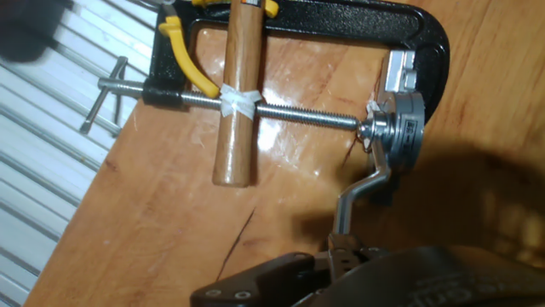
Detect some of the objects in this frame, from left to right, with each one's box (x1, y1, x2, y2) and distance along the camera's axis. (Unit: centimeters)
black C-clamp: [142, 0, 450, 122]; 38.6 cm
yellow plastic clamp: [159, 16, 220, 98]; 36.8 cm
wooden handle: [213, 0, 265, 188]; 35.9 cm

